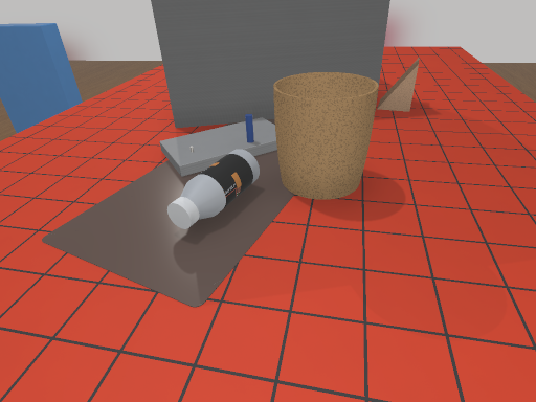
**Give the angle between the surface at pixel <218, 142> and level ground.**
~0 deg

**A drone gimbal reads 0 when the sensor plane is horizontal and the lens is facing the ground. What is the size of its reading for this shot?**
~57 deg

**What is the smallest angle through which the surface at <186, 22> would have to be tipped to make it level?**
~90 deg

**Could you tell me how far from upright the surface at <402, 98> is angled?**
~0 deg

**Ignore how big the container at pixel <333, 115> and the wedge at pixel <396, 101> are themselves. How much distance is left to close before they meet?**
~24.4cm

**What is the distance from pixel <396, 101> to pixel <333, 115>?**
~35.8cm

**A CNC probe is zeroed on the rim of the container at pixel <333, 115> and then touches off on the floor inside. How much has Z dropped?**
~11.3cm

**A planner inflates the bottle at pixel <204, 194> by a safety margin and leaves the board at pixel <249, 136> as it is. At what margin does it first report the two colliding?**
~4.2cm

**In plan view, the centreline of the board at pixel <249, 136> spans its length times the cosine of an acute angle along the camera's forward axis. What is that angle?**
~62 deg

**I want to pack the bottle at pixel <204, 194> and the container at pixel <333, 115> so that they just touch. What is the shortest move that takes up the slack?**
~2.5cm

